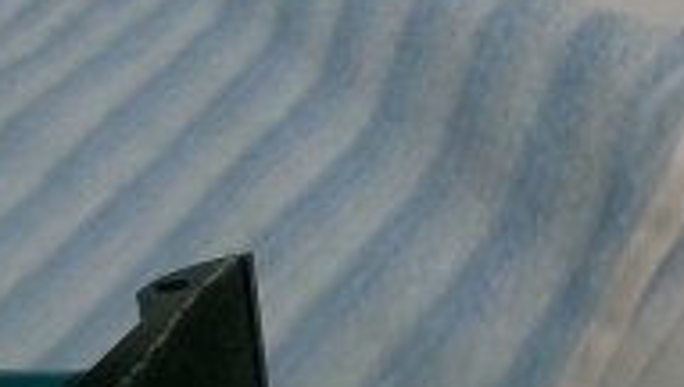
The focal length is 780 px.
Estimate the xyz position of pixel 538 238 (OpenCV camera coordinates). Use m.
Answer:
(0.037, 0.008, 0.143)

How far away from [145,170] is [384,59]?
0.194 feet

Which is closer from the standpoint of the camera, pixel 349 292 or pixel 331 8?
pixel 349 292

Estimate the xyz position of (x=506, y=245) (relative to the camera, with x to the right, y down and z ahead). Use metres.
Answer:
(0.031, 0.010, 0.145)

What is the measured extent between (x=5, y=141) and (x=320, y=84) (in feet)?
0.259

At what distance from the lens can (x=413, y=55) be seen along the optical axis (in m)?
0.170

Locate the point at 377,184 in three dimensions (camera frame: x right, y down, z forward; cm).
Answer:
(0.8, -0.2, 16.3)

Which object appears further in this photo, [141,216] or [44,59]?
[44,59]

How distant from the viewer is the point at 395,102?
172mm

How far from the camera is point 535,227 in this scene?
0.470ft

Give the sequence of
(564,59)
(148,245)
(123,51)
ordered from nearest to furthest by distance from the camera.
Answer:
(564,59) < (148,245) < (123,51)

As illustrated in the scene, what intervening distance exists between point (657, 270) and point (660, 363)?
0.018 meters

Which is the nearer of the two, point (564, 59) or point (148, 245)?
point (564, 59)

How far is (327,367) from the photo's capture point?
142mm

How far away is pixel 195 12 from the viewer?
216 mm

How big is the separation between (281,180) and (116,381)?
10.0 cm

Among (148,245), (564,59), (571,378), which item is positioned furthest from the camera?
(148,245)

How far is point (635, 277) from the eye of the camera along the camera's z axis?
0.131 meters

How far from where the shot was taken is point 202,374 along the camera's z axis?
0.089m

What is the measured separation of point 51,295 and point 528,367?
0.100 meters

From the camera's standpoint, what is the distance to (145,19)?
0.722 ft

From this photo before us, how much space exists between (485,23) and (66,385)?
0.363ft

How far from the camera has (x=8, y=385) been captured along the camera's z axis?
3.24 inches
